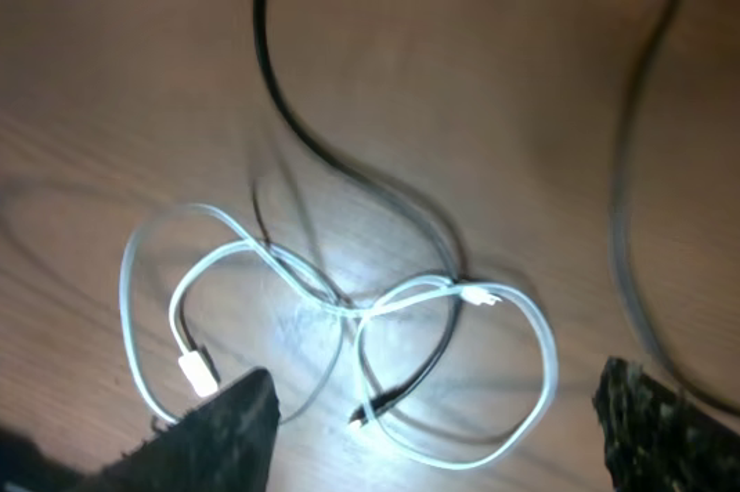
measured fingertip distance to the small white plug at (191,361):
10 inches
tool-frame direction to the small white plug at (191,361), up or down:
down
